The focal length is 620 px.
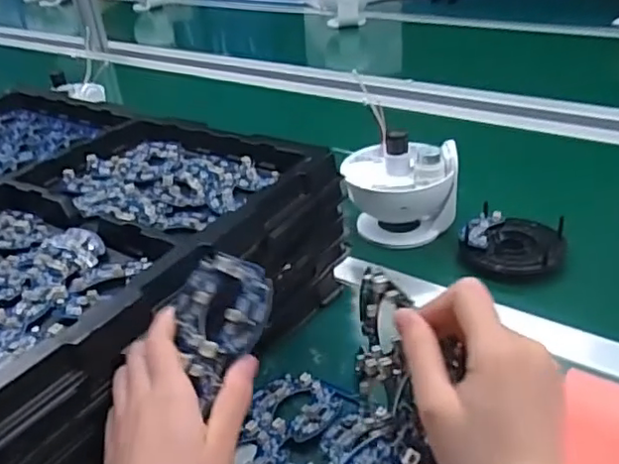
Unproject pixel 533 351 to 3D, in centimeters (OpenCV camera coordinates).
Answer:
(10.8, 5.8, 29.8)

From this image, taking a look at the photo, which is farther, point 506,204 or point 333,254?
point 506,204

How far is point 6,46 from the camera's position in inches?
52.53

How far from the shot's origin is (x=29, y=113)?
0.775 metres

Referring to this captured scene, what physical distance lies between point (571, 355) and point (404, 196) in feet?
0.712

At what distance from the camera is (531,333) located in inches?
21.24

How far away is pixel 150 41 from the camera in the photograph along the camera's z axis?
6.359 ft

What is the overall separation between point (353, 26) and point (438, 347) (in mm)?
1290

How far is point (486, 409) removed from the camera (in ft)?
0.966

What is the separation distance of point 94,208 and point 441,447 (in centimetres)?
36.9

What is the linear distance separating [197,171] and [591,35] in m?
1.077

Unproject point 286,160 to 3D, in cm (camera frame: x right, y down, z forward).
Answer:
(-2.1, -6.6, 57.4)

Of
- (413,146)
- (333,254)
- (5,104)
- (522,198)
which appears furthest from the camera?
(522,198)

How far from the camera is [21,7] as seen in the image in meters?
2.444

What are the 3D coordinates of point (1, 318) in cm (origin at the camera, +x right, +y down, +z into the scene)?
(-20.8, 5.9, 41.9)

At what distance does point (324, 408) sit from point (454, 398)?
0.600 feet

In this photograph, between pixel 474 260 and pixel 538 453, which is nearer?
pixel 538 453

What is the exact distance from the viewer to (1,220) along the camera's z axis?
53.8 centimetres

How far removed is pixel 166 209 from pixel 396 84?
732 millimetres

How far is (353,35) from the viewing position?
1505mm

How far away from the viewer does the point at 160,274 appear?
41.9 centimetres

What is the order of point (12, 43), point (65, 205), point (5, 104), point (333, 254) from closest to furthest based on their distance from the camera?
point (65, 205), point (333, 254), point (5, 104), point (12, 43)

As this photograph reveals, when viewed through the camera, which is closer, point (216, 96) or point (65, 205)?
point (65, 205)
